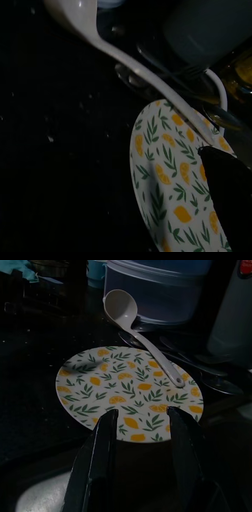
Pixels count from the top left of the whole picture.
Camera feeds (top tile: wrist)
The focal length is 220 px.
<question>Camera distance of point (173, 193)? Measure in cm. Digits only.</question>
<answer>19.7</answer>
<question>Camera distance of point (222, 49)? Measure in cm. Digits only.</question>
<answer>33.8</answer>
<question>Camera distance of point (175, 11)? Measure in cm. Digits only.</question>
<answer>33.5</answer>
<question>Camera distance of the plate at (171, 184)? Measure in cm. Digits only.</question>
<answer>20.1</answer>
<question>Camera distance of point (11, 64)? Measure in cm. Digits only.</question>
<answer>15.3</answer>
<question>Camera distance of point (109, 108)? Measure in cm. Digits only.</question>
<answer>20.3</answer>
